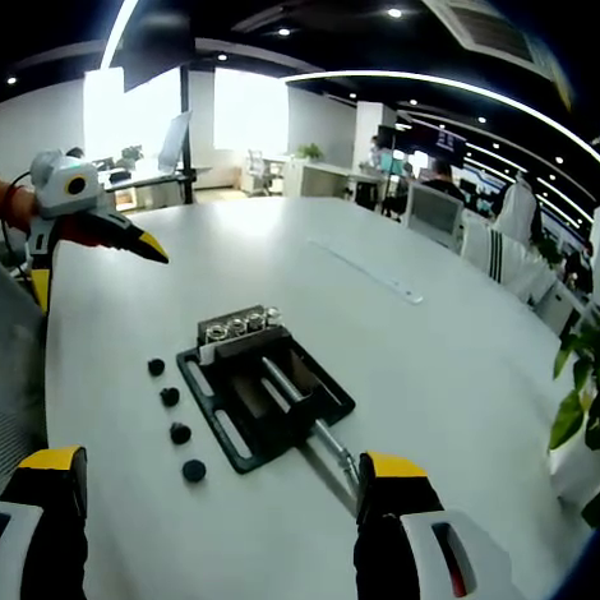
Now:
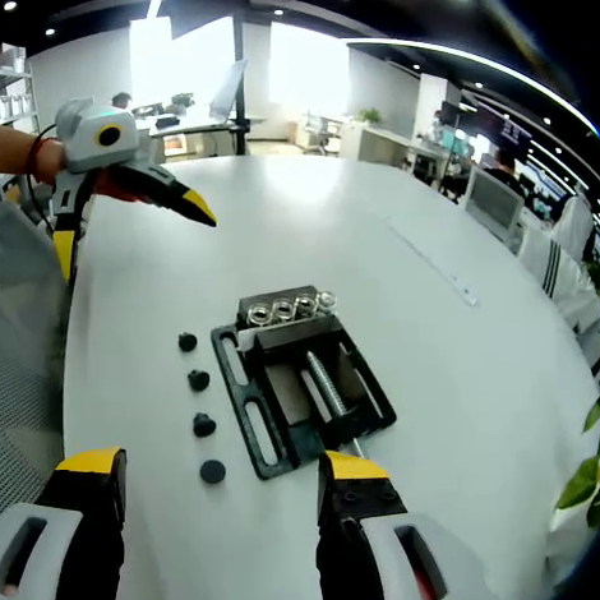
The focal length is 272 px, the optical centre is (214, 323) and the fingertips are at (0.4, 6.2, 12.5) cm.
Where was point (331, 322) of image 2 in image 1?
[279, 331]
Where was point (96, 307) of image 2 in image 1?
[67, 343]
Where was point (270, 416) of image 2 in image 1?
[238, 418]
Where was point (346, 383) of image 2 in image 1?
[302, 380]
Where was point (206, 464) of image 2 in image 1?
[187, 464]
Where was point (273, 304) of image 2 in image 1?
[228, 323]
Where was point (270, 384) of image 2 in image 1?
[234, 390]
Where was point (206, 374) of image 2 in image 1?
[175, 390]
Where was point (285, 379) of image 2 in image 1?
[247, 385]
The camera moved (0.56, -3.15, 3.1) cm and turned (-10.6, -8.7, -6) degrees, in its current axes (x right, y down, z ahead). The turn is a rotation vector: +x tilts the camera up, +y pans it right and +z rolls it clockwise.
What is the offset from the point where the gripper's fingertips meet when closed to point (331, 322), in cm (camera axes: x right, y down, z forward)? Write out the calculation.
Same point in image 1: (279, 331)
Lens distortion: small
With the camera's turn undone = (279, 331) rotated by (10.6, 8.7, 6) degrees = (327, 289)
Parallax in y = 289 - 322 = -33 px
Pixels from centre = 289 - 323 = -34 px
Depth = (focal length · move down - pixels from centre · move ahead) / parallax = (272 · (-3.15) - (-34) · 3.1) / (-33) = (-856.8 - (-105.4)) / (-33) = -751.4 / (-33) = 22.8 cm
Right of the camera ≈ 10.5 cm
Down from the camera ≈ -0.1 cm
From the fingertips = (right, down, depth) - fingertips = (10.5, -0.1, 22.8) - (0.4, 6.2, 12.5) = (10.1, -6.3, 10.3) cm
Would the fingertips close on that exact spot? no
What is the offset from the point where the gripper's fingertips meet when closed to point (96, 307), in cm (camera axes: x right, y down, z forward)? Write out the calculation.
Same point in image 1: (67, 343)
Lens distortion: too large to triangulate
Depth by eye ≈ 30.9 cm
Right of the camera ≈ -14.4 cm
Down from the camera ≈ -2.1 cm
From the fingertips = (right, down, depth) - fingertips = (-14.4, -2.1, 30.9) - (0.4, 6.2, 12.5) = (-14.8, -8.3, 18.4) cm
Would the fingertips close on that exact spot? no
